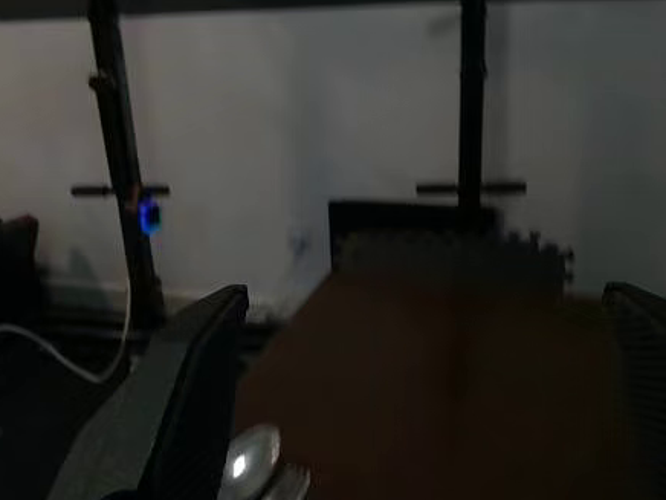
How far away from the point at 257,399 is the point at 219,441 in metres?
0.415

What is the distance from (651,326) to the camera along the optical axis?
0.092 m

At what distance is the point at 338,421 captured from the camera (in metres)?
0.468

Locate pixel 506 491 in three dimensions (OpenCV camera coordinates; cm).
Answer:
(11.0, 15.1, 39.5)

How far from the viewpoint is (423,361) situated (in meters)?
0.544

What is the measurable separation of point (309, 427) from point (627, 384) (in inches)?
15.07

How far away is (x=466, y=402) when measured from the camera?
48.6cm

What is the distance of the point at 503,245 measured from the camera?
4.432 ft

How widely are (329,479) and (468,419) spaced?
0.118 metres

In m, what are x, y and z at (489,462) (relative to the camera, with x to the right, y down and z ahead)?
(0.106, 0.142, 0.420)

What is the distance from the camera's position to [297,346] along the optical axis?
1.880 ft

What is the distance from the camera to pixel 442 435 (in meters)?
0.451

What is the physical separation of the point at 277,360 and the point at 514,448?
0.216 m

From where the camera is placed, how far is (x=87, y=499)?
67 mm

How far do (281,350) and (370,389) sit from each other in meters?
0.101

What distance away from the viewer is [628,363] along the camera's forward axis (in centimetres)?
10.2

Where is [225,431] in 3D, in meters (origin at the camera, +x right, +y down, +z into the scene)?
(-0.016, 0.027, 0.097)
